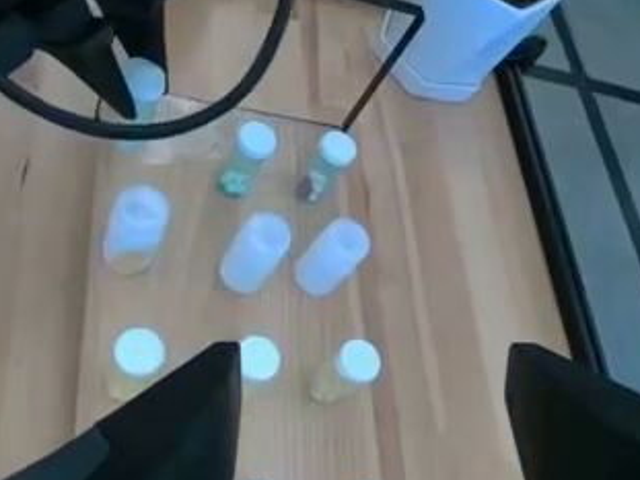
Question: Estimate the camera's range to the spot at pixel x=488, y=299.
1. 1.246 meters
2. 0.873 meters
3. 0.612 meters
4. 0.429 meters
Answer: 3

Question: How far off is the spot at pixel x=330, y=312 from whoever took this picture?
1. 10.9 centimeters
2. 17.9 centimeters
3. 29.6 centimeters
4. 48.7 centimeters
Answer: 4

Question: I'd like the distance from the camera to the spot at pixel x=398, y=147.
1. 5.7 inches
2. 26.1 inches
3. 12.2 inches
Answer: 2

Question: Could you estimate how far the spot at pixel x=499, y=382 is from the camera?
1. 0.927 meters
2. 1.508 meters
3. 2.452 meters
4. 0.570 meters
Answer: 4

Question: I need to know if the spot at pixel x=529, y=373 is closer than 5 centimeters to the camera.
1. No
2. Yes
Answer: 1

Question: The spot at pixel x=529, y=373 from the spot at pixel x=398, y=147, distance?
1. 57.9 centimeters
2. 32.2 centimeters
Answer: 1

